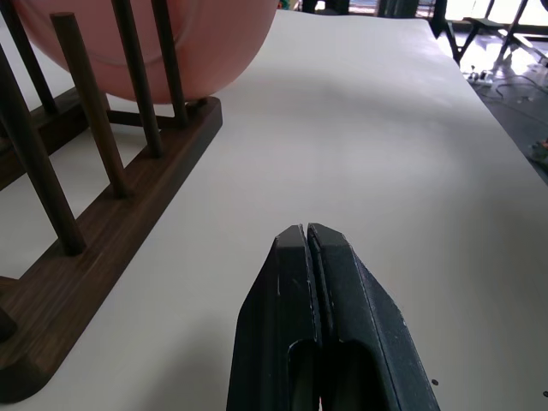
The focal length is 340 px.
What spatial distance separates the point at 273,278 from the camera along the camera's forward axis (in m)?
0.071

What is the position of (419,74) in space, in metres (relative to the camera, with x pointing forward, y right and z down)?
(0.368, 0.160, -0.146)

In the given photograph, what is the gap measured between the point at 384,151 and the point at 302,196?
8.2 centimetres

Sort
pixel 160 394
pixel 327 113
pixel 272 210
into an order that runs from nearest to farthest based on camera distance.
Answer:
pixel 160 394, pixel 272 210, pixel 327 113

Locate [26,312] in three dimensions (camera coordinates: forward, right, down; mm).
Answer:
(117, -87, 37)

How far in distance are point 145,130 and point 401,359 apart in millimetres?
170

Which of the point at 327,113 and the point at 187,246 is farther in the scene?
the point at 327,113

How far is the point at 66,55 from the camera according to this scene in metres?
0.126

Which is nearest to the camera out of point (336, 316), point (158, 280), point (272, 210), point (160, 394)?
point (336, 316)

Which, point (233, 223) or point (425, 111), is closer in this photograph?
point (233, 223)

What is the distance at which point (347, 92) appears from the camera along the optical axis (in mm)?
320

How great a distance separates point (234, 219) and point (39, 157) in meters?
0.092

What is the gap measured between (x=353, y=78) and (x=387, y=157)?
15.5 centimetres

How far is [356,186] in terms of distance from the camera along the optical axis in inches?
8.14

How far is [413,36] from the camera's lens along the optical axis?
50.5 centimetres

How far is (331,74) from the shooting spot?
35.6 centimetres

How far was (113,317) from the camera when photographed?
0.136m

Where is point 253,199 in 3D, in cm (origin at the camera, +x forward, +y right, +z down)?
(19.6, -1.2, -0.5)

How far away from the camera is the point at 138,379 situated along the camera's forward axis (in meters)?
0.117

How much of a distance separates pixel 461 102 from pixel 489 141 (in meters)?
0.075

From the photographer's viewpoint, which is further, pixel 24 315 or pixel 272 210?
pixel 272 210

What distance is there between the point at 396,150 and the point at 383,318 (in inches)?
7.85

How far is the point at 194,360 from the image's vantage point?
0.122m
